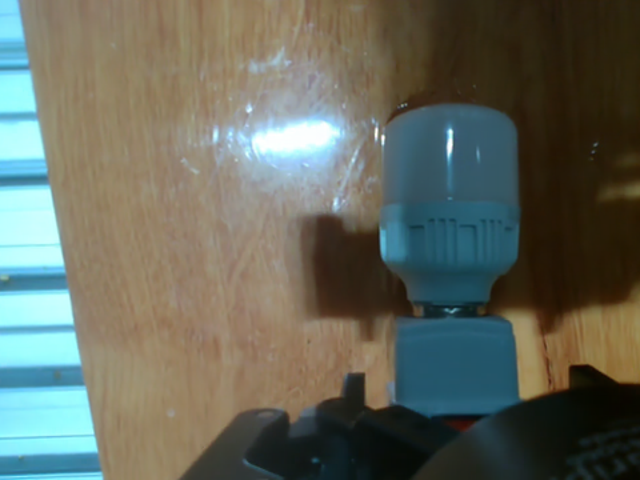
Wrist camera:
The camera's distance to the spot at pixel (475,123) comes out to 0.195 metres.
In the real scene, the spot at pixel (447,38) and the spot at pixel (475,123) are separated by 0.052 metres, point to point.
When the spot at pixel (339,100) and the spot at pixel (47,395) are compared by camera distance, the farther is the spot at pixel (47,395).
The spot at pixel (374,183) appears at a camera distance of 0.244 metres.
The spot at pixel (447,38) has a depth from the camera of 0.228 metres.
The Euclidean distance from the spot at pixel (42,31) to the spot at pixel (339,100) measures 0.114 metres.
The distance from the camera to the spot at pixel (398,310) is 0.258 metres.
